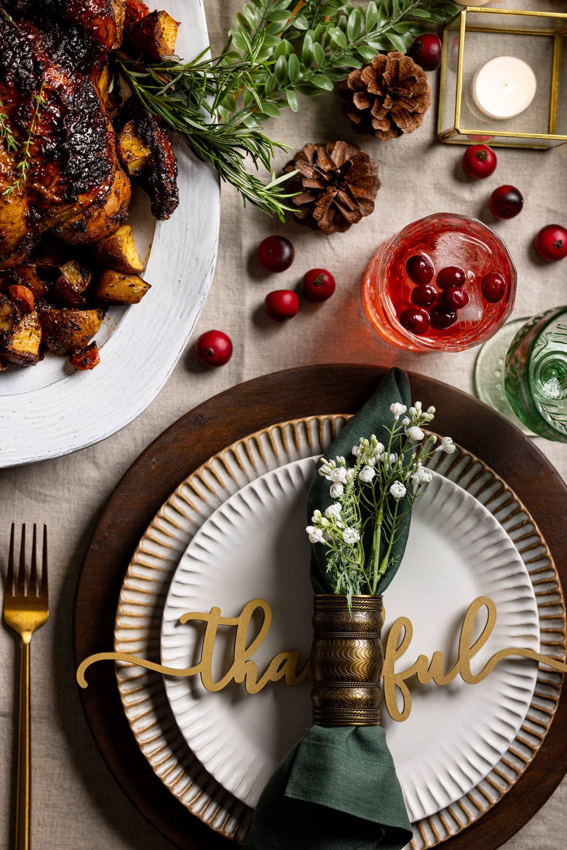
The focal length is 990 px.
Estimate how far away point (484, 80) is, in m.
0.618
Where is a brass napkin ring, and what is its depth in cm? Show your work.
Position in the image: (347, 660)
Endpoints: (345, 598), (345, 725)
Span in the image = 725 − 598 = 127 px
Real span ≈ 7.3 cm
Distance = focal length × real span ÷ span in the image = 990 × 7.3 ÷ 127 = 56.9 cm
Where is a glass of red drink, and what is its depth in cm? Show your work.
Position in the image: (440, 284)
Endpoints: (365, 308), (511, 262)
Span in the image = √((511 − 365)² + (308 − 262)²) = 153 px
Real span ≈ 9.3 cm
Distance = focal length × real span ÷ span in the image = 990 × 9.3 ÷ 153 = 60.2 cm
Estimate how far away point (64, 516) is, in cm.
61.8
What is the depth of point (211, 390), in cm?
62.8
